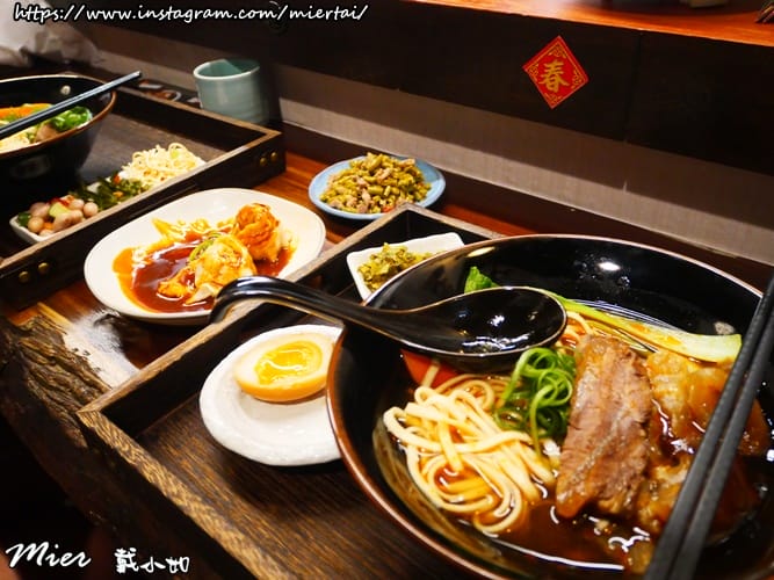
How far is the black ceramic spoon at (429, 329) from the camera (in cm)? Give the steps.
Edge pixels: (209, 317), (562, 331)
Actual size across the view ~ 16.8 cm
Size in pixels = sqrt((562 - 209)**2 + (331 - 317)**2) = 353 px
Focal length ~ 670 px
Depth = focal length * actual size / size in pixels = 670 * 16.8 / 353 = 31.9 cm
